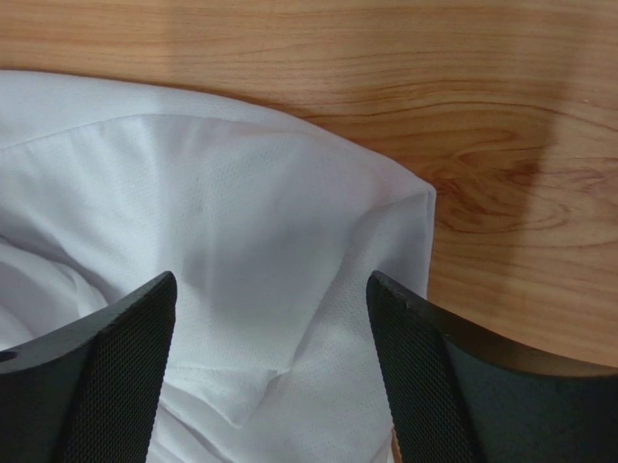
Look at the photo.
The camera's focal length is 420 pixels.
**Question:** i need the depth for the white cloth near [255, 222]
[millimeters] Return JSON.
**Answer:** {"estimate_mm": 145}

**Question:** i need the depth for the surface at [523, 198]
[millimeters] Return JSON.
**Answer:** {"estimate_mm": 130}

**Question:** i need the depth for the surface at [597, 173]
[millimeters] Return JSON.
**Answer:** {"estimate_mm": 122}

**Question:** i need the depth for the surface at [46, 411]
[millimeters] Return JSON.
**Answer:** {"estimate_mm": 62}

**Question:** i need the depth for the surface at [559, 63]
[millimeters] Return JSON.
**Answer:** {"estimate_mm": 115}

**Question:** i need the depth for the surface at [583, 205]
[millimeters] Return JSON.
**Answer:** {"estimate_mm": 126}

